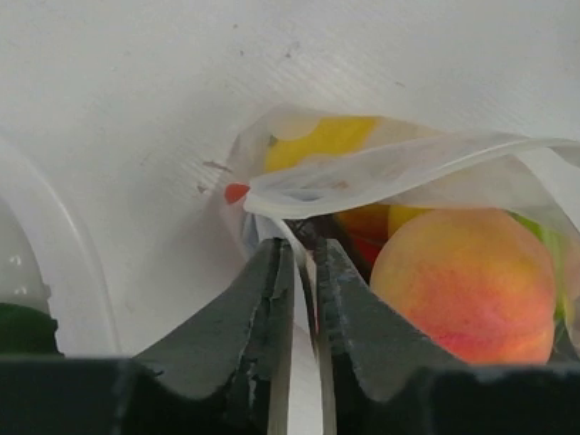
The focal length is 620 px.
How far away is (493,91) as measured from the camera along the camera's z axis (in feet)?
1.321

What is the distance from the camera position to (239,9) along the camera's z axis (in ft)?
1.225

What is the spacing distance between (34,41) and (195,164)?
0.115 m

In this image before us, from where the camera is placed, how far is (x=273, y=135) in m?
0.376

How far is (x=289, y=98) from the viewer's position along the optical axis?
0.378 meters

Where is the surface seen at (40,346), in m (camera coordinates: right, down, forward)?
(-0.121, 0.062, 0.305)

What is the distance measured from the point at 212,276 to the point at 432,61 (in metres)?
0.195

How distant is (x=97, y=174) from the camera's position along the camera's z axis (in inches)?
14.08

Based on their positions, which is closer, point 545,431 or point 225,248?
point 545,431

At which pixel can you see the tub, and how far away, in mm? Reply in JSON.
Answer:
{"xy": [56, 242], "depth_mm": 214}

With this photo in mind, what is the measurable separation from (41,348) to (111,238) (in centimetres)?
7.7

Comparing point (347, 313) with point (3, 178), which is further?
point (3, 178)

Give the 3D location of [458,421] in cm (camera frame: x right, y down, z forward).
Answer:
(0.9, 1.1, 3.3)

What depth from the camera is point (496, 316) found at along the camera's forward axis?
0.715ft

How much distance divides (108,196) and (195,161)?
53mm

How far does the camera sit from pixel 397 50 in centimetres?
39.1

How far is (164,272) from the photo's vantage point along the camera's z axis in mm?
364

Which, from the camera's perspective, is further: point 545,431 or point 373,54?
point 373,54
